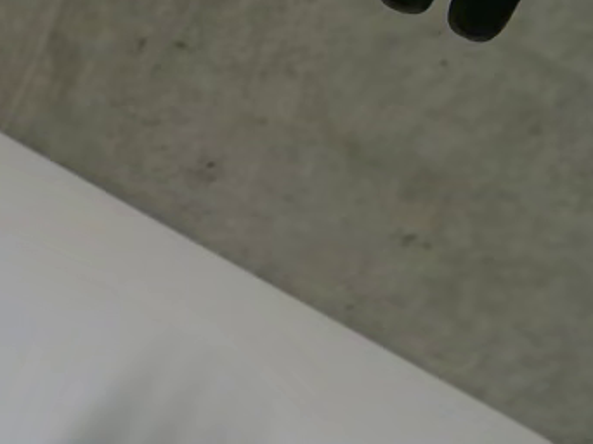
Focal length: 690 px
What's the camera depth reading for the point at 547,122? Report lengths in cm. Leave out the unit.
Answer:
62.3
Find the distance between the point at 439,26 and the camera. Report lengths in cm. Leave out the unit.
Answer:
61.0
How much distance separates the camera from the point at 534,233? Report lengths in cm. Leave out the unit.
Answer:
65.1
